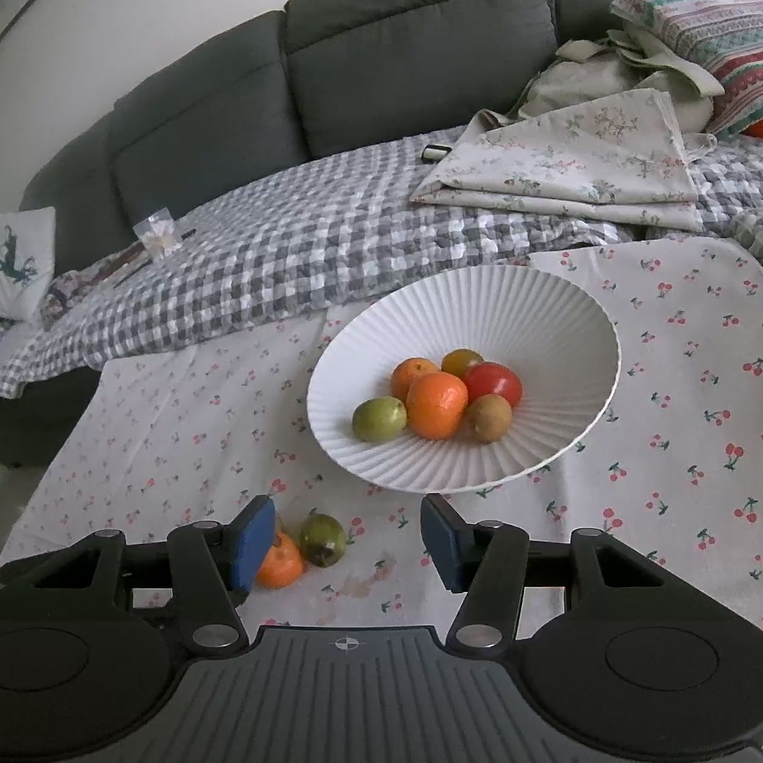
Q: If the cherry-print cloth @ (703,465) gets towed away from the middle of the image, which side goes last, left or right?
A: Left
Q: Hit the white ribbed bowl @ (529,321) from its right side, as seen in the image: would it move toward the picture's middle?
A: Yes
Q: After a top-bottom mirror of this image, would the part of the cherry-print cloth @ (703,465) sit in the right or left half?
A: Right
